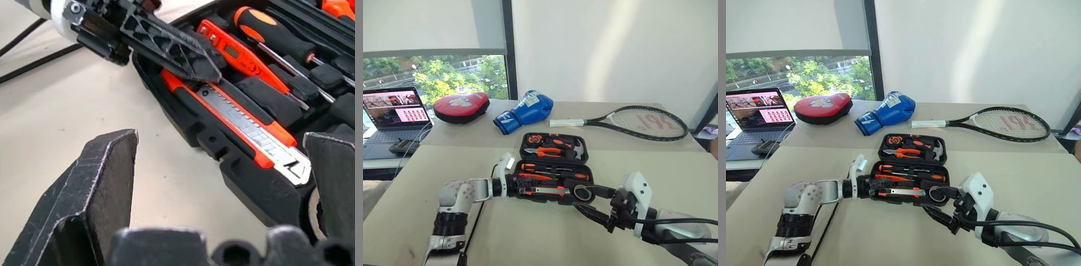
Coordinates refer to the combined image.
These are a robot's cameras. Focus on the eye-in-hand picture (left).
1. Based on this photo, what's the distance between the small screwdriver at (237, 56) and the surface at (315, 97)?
6.6 cm
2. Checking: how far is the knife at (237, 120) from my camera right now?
21.2 cm
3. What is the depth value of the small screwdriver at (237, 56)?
25.1 cm
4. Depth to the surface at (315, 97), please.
21.8 cm
